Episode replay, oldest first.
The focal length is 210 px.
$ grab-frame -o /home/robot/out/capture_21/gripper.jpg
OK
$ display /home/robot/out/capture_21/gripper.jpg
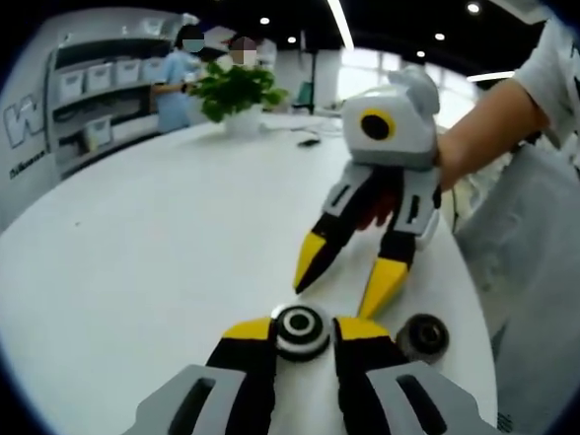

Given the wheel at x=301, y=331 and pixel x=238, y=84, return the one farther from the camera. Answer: pixel x=238, y=84
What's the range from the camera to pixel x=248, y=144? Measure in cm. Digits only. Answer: 62.6
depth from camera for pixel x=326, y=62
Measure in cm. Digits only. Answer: 358.7
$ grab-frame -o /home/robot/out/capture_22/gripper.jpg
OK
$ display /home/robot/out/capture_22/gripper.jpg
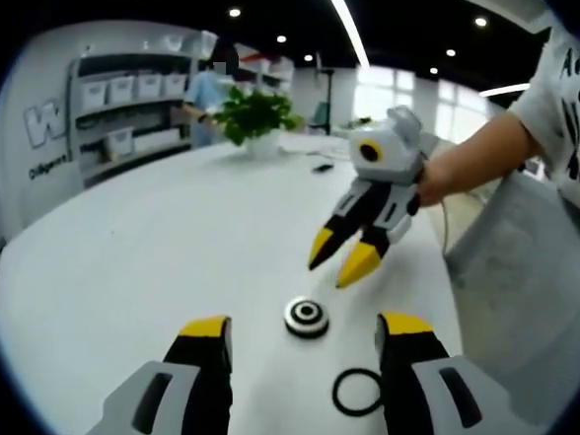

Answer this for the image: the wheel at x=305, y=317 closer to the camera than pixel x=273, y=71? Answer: Yes.
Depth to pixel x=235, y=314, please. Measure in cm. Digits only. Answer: 19.7
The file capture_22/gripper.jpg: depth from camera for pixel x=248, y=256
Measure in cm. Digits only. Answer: 28.4
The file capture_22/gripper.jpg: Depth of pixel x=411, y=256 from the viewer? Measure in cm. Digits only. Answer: 28.1
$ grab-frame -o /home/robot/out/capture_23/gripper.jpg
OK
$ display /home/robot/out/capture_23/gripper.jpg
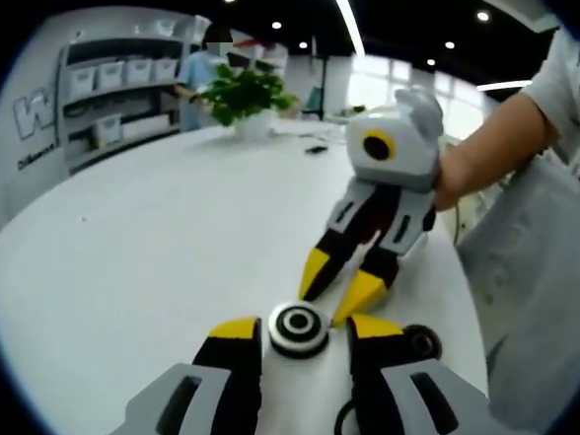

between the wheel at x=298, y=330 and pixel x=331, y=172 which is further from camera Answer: pixel x=331, y=172
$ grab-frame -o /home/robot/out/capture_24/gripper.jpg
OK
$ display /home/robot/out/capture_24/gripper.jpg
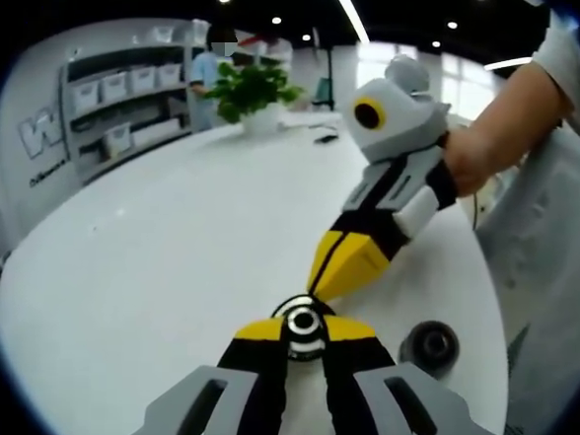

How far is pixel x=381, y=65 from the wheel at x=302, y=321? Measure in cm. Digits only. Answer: 487.4
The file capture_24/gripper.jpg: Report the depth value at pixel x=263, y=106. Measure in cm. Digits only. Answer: 65.3
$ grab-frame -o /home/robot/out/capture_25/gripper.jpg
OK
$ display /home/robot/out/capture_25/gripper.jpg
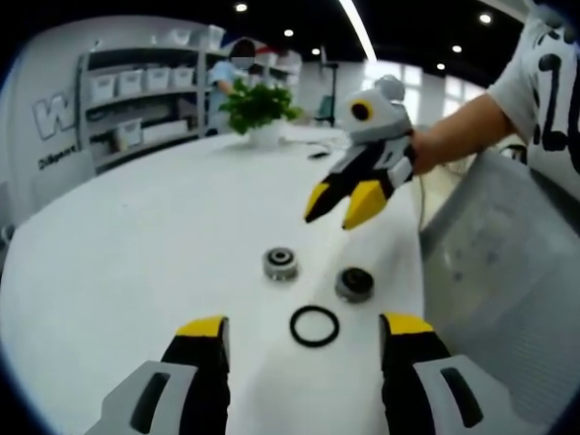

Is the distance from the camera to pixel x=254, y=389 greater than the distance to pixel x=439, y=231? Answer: No.
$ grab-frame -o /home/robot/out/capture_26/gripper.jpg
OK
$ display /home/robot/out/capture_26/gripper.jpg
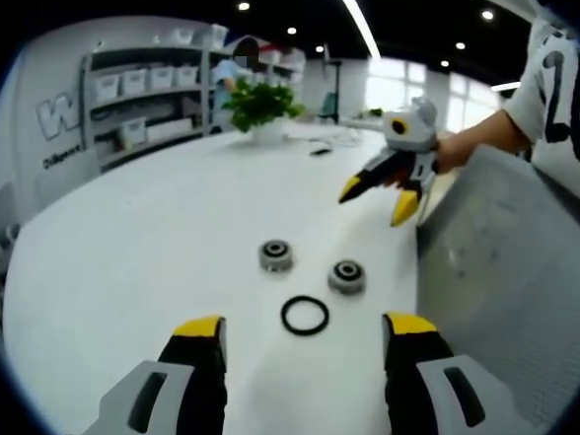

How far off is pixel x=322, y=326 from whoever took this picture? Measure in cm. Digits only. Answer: 17.4
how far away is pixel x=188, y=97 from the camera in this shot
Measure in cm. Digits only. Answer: 226.4
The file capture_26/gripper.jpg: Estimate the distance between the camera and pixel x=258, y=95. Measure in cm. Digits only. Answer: 74.5
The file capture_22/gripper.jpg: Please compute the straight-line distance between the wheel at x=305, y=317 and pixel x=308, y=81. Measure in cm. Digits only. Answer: 500.0
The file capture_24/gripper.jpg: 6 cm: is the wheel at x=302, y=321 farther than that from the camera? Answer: Yes.
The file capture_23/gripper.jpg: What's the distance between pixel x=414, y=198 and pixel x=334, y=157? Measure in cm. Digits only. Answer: 48.0
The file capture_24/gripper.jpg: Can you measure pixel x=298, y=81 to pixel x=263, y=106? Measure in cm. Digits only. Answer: 412.1
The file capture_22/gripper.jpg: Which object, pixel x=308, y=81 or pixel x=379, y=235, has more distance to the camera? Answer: pixel x=308, y=81
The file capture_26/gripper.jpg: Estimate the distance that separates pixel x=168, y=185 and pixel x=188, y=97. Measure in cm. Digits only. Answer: 257.6
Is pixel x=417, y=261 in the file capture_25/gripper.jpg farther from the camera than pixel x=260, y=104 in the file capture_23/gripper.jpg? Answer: No.
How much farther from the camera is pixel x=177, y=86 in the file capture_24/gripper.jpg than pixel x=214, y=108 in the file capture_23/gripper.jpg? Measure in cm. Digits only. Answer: 102.3
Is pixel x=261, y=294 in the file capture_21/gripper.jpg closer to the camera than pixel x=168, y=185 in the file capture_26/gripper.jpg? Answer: Yes.
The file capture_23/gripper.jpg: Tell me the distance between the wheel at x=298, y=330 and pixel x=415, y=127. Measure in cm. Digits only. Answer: 16.6
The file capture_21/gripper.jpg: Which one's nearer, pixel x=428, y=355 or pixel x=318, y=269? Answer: pixel x=428, y=355
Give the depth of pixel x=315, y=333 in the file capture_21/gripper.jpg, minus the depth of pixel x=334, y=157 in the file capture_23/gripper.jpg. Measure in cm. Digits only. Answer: -48.3
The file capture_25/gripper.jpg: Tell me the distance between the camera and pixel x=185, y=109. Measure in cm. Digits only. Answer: 233.5
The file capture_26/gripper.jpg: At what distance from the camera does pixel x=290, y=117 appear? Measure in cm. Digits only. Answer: 83.5
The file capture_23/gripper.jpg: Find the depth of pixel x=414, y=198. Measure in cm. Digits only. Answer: 15.0
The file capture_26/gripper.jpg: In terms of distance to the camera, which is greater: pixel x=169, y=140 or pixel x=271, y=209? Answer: pixel x=169, y=140
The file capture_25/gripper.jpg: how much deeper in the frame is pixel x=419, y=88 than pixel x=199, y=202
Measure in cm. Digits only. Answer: 286.3
